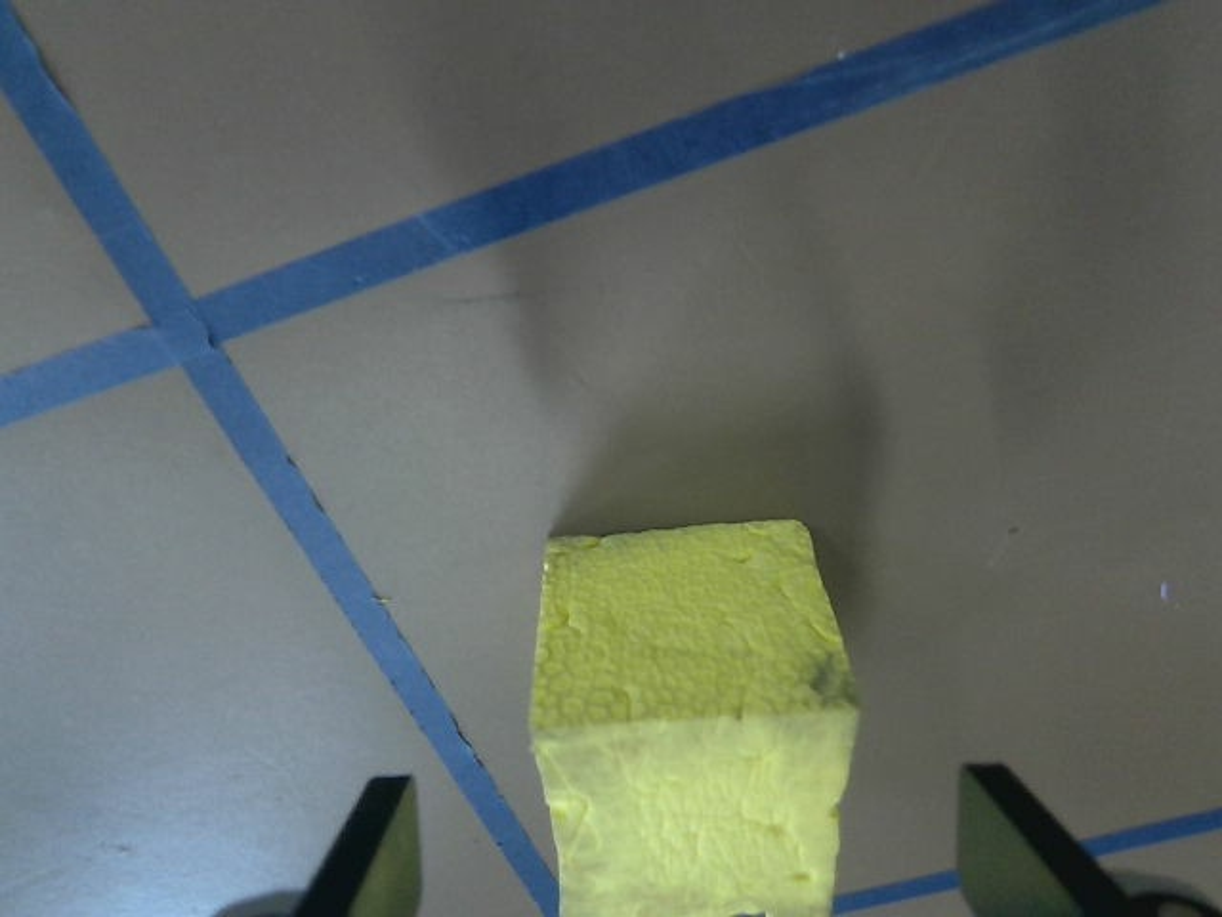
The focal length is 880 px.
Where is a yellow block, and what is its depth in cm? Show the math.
Pixel: (694, 705)
Edge pixels: (531, 719), (856, 719)
Apparent size = 856 − 531 = 325 px
Actual size ≈ 5.6 cm
Distance = focal length × actual size / apparent size = 880 × 5.6 / 325 = 15.2 cm
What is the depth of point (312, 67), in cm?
15.1
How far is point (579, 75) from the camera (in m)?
0.15
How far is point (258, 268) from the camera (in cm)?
16.9
